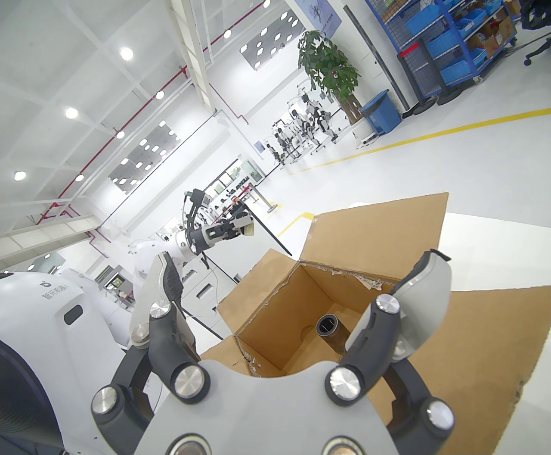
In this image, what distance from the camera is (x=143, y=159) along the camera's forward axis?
588.8 cm

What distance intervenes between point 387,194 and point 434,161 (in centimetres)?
50.4

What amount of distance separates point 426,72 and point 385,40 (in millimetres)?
713

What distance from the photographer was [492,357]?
242mm

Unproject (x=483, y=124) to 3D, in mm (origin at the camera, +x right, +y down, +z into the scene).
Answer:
(1877, -896, 1746)

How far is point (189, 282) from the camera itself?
118.8 centimetres

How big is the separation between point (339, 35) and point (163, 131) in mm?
5083

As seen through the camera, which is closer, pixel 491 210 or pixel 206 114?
pixel 491 210

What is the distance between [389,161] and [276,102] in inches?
176.27

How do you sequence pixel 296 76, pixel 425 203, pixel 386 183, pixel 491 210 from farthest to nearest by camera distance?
pixel 296 76, pixel 386 183, pixel 491 210, pixel 425 203

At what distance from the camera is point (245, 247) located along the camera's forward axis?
1.23 meters

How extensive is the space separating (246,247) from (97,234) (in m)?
6.80

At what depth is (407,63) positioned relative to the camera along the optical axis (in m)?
2.56

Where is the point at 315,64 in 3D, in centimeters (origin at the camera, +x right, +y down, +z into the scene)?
(52.6, -197.3, 252.2)

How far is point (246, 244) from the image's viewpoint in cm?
122.7

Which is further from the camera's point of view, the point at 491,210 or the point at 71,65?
the point at 71,65

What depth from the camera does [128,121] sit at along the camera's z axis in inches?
208.33

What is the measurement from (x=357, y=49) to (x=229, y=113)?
4084 mm

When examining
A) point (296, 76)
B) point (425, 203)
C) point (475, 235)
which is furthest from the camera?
point (296, 76)

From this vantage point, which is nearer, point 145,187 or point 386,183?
point 386,183

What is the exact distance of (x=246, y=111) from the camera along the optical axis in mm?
5883

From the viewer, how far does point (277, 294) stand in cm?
49.1

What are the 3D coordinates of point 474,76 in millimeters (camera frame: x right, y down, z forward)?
(2415, -1774, 2297)
